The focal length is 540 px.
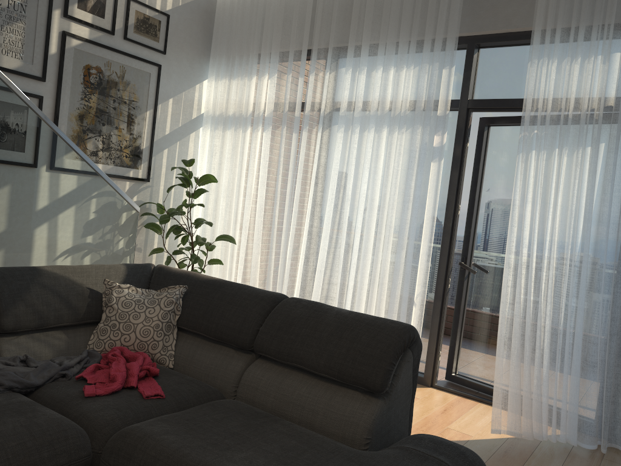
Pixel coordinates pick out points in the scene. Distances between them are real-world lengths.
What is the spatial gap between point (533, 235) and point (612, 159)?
23.0 inches

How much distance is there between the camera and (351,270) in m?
4.00

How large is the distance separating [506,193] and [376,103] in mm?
1126

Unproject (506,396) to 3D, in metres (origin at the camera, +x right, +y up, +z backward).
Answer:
(1.11, -0.92, -3.04)

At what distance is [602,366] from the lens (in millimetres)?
3109

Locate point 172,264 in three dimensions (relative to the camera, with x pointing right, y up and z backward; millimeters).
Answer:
(-1263, -291, -4922)

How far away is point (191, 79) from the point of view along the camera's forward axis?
190 inches

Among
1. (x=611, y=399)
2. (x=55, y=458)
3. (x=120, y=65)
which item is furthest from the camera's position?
(x=120, y=65)

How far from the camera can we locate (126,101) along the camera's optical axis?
169 inches

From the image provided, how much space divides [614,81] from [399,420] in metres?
2.39

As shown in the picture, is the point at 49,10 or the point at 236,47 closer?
the point at 49,10

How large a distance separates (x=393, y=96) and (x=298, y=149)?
1.14 meters

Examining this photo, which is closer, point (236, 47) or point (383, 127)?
point (383, 127)

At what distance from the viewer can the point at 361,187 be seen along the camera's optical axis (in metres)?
3.97

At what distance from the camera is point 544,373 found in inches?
120

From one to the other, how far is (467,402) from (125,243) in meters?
2.45

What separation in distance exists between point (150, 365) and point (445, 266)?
2270mm

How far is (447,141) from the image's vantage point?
390cm

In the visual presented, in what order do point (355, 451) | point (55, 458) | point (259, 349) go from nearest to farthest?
point (55, 458)
point (355, 451)
point (259, 349)

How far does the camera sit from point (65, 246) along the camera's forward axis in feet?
9.23

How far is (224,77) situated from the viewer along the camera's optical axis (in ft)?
15.6

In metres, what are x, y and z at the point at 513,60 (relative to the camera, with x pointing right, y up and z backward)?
(1.38, 1.17, -3.65)

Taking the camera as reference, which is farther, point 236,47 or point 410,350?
point 236,47
